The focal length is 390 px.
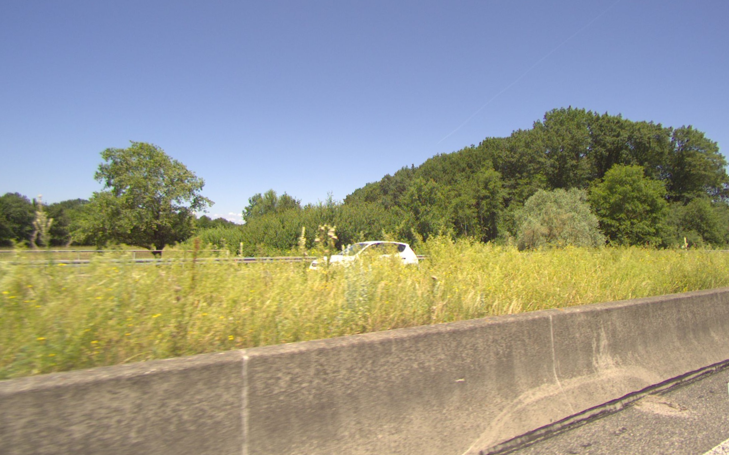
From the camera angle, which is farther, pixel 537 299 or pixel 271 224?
pixel 271 224

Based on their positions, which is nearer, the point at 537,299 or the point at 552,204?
the point at 537,299

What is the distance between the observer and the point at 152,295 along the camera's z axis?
3.04 metres

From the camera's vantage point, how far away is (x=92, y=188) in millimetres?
40235

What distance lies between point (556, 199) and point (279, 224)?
129 ft

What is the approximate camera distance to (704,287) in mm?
4970

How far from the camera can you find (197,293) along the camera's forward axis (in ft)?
9.88

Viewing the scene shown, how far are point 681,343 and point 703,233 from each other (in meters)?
74.7

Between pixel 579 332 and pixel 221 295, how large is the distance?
312 cm

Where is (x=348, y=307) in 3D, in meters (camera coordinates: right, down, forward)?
(-0.11, 0.56, 2.84)

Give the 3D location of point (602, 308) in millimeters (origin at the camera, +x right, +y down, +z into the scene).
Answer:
(2251, 738, 3695)

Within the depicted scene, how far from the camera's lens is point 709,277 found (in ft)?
19.0

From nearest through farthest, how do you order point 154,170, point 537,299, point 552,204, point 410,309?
point 410,309 → point 537,299 → point 154,170 → point 552,204

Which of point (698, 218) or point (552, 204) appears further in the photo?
point (698, 218)

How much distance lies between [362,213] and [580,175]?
173ft

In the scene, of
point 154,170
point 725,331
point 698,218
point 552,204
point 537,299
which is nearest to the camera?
point 537,299

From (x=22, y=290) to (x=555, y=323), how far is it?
4.27 metres

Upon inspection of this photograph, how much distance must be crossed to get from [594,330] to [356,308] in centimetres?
227

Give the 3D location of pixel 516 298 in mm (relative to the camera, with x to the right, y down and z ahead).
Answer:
(1544, 697, 3976)

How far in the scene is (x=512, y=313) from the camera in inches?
128

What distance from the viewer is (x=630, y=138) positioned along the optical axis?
75.3 m

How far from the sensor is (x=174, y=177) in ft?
153

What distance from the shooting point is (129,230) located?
4148 cm
